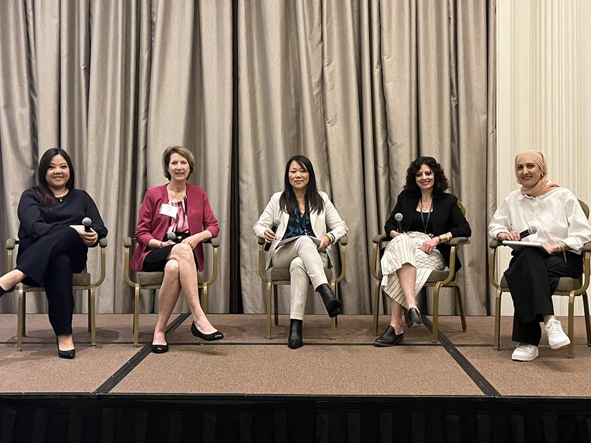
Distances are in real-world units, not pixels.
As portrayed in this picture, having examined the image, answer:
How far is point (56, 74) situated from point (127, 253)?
1663 mm

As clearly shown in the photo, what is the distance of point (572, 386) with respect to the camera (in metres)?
2.99

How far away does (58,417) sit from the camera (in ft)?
8.97

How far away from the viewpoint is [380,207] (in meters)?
4.87

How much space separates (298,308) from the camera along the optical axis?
12.8ft

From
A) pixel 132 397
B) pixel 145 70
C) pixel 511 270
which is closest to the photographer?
pixel 132 397

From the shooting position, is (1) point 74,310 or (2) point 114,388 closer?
(2) point 114,388

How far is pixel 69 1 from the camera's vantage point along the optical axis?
15.9 ft

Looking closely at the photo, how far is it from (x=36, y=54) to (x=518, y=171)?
3.40 metres

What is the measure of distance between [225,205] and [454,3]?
2.21 meters

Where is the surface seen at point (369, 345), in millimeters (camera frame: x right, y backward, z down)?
(421, -3880, 701)

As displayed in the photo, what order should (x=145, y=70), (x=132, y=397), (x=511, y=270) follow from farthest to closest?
(x=145, y=70), (x=511, y=270), (x=132, y=397)

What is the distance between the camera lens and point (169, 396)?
2.80m

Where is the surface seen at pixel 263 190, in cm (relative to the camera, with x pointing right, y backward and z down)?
(-23, -489, -22)

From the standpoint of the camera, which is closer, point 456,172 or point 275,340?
point 275,340

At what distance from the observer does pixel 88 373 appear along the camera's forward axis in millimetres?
3182

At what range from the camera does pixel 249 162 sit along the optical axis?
4846 mm

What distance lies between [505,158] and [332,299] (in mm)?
1964

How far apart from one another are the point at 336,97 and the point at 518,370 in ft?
7.74

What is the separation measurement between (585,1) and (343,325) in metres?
2.90

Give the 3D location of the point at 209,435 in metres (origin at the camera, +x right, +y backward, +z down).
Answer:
(-0.33, -2.61, 0.81)

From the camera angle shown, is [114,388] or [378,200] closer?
[114,388]

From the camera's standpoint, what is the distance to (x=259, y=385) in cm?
298
